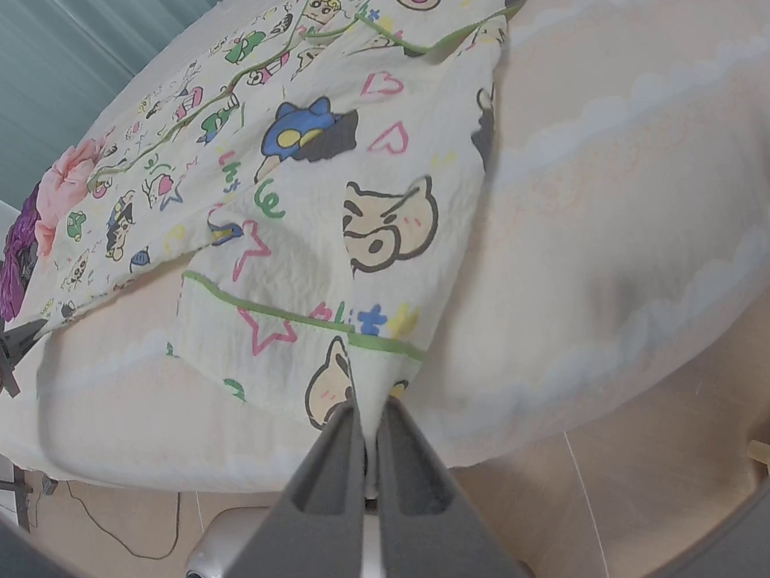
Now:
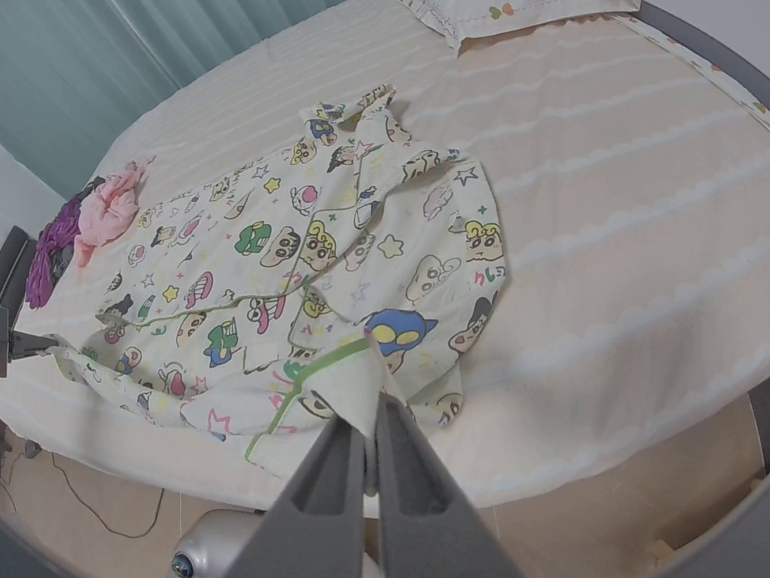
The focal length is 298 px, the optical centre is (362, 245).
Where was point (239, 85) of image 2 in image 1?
[195, 37]
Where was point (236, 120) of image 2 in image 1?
[193, 56]
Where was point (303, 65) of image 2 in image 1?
out of view
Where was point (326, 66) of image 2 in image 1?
out of view
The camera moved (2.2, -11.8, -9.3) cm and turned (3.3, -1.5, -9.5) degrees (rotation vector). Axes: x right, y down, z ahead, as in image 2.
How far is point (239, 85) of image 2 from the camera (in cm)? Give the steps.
Same point in image 1: (195, 37)
Lens distortion: too large to triangulate
Depth: about 78.1 cm
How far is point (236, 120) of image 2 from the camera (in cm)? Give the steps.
Same point in image 1: (193, 56)
Lens distortion: too large to triangulate
Depth: about 60.3 cm
